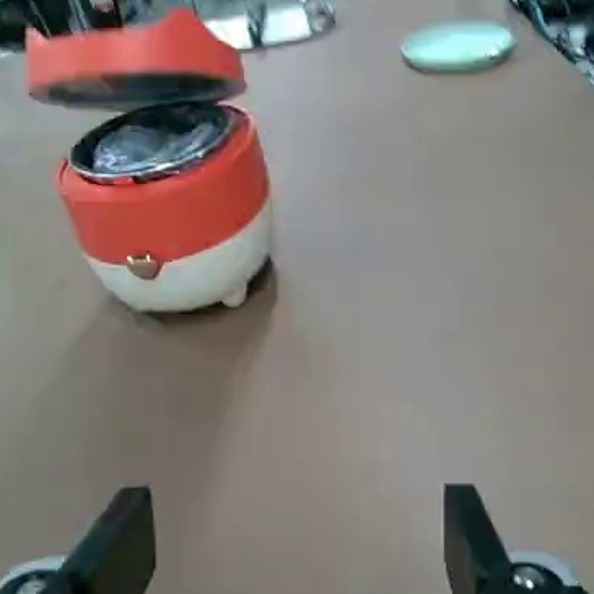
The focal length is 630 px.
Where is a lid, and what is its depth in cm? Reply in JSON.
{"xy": [166, 62], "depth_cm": 46.5}
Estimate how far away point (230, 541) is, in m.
0.405
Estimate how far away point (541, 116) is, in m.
0.846
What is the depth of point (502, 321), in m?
0.535
